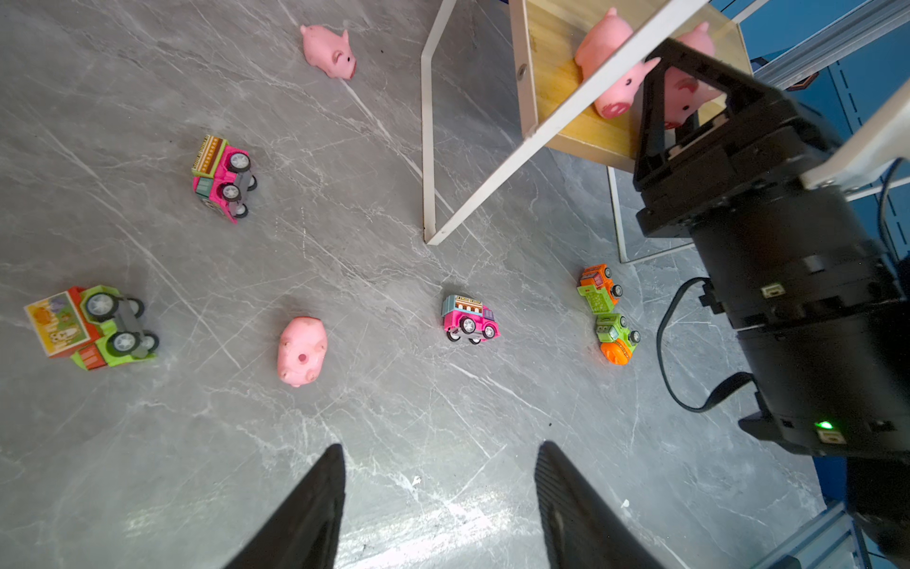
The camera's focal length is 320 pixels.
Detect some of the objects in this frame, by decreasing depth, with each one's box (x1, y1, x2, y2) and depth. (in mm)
orange green toy truck: [577, 264, 622, 315], 361 mm
orange green toy truck: [595, 313, 641, 365], 357 mm
pink toy truck: [442, 295, 500, 345], 277 mm
pink toy pig: [300, 25, 356, 80], 276 mm
pink toy pig: [277, 317, 328, 387], 219 mm
pink toy truck: [192, 135, 257, 224], 219 mm
pink toy pig: [664, 21, 721, 129], 189 mm
wooden tray: [510, 0, 751, 171], 185 mm
orange green toy truck: [25, 285, 159, 370], 177 mm
pink toy pig: [574, 8, 660, 119], 171 mm

